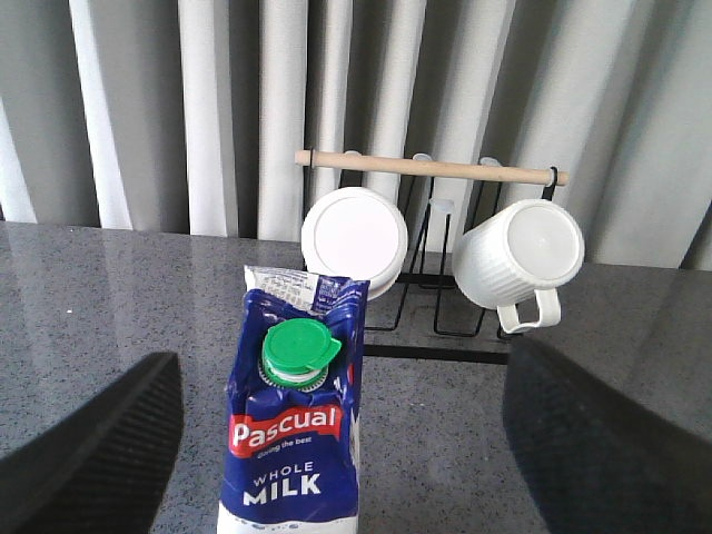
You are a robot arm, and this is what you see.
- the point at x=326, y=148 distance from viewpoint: 61.1cm
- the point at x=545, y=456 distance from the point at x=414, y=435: 37.3cm
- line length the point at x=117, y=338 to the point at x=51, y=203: 25.2cm
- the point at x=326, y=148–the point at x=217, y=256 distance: 18.0cm
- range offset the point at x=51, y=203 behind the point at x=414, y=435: 21.9cm
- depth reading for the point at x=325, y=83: 57.7cm
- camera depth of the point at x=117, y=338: 51.0cm
